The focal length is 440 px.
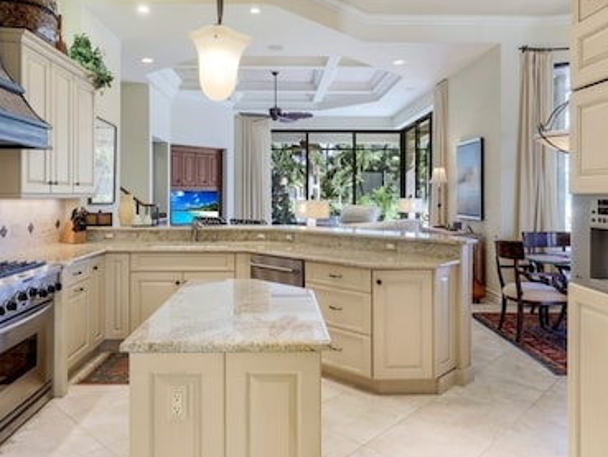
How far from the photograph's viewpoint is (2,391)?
244cm

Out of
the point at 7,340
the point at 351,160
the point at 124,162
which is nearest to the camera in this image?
the point at 7,340

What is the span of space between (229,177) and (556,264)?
6.73 meters

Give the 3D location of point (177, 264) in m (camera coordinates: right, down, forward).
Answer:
(-1.16, 0.32, 3.99)

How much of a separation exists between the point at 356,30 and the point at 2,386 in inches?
192

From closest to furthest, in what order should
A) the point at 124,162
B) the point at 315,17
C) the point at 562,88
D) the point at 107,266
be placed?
1. the point at 107,266
2. the point at 315,17
3. the point at 562,88
4. the point at 124,162

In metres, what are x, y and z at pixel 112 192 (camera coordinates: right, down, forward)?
(-2.39, -0.46, 5.39)

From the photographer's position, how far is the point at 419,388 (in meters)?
3.24

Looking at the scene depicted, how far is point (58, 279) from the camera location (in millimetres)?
3000

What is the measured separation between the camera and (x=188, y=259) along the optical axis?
3.99 m

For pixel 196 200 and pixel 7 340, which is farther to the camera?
pixel 196 200

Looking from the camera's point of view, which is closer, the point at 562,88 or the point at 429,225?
the point at 562,88

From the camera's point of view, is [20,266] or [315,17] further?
[315,17]

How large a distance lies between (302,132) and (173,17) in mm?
6546

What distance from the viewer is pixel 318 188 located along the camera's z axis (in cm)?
1092

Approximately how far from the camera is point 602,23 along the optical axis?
1.82m

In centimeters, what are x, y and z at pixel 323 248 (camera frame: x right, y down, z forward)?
(17, 17, 395)

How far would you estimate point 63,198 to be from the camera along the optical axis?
12.8 feet

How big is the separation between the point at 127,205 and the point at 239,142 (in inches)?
227

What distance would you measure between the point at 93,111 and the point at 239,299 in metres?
3.01

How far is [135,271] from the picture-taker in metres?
3.94

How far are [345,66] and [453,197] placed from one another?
2752 millimetres

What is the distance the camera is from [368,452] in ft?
8.23
